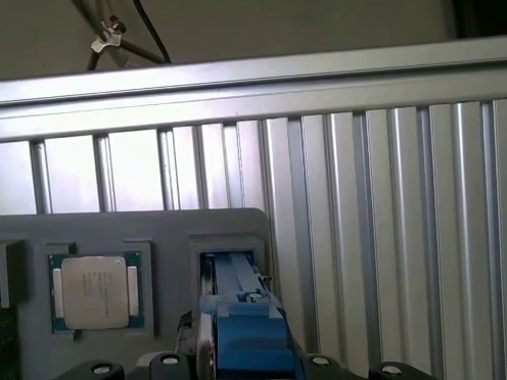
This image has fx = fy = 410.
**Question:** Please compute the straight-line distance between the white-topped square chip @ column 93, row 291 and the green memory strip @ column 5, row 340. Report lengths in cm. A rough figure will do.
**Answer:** 6 centimetres

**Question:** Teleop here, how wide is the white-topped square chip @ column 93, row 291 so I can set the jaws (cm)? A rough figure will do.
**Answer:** 4 centimetres

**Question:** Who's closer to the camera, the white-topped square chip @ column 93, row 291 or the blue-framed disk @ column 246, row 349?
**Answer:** The blue-framed disk

